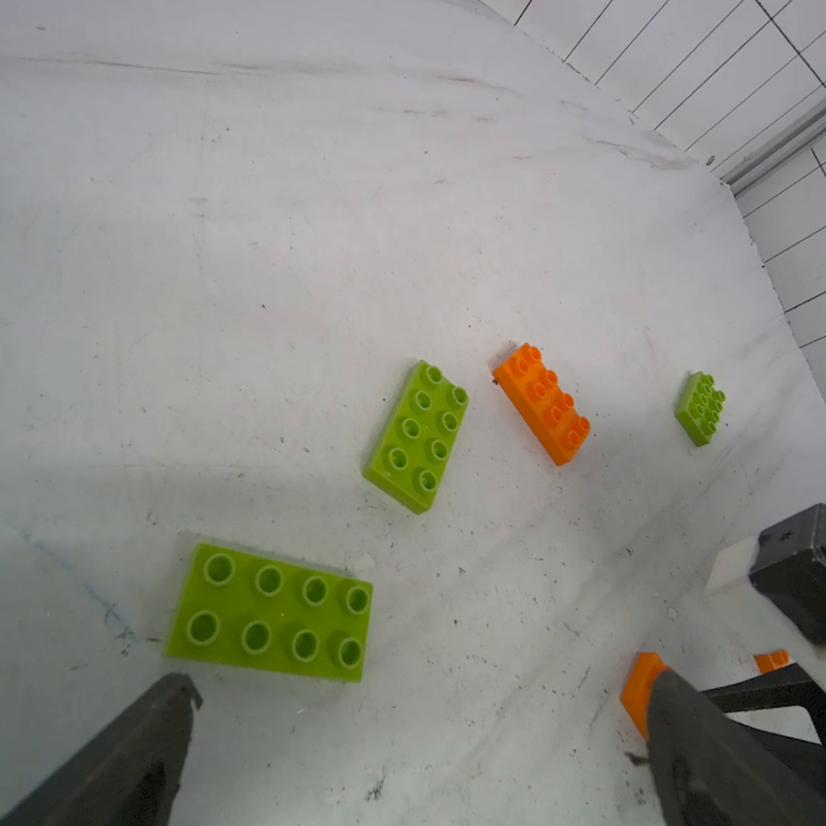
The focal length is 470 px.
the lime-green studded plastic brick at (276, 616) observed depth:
153 mm.
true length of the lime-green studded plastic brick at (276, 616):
62 mm.
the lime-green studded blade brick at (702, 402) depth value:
371 mm.
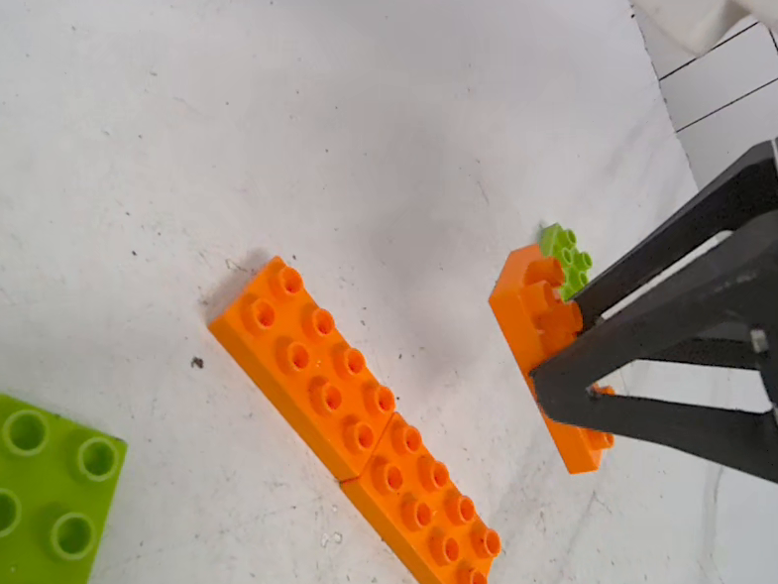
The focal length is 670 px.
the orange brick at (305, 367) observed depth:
199 mm.
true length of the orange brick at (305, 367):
61 mm.
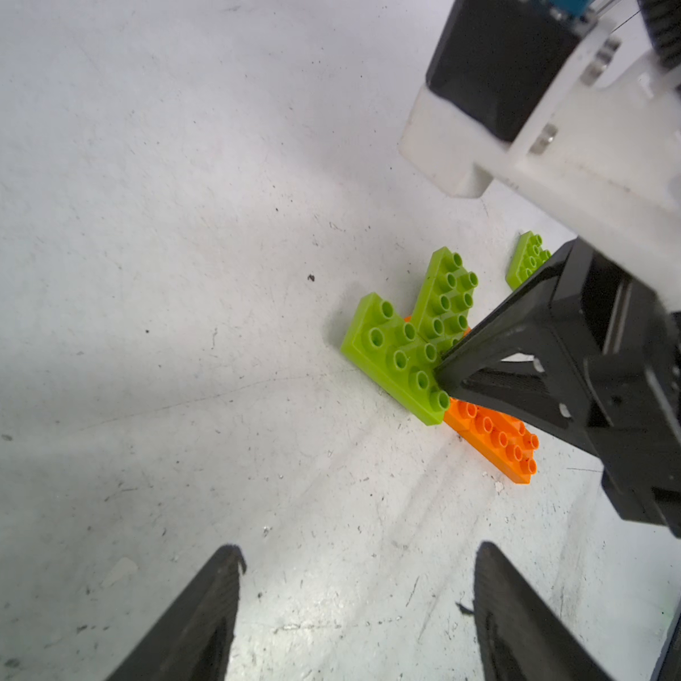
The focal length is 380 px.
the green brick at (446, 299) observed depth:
208 mm.
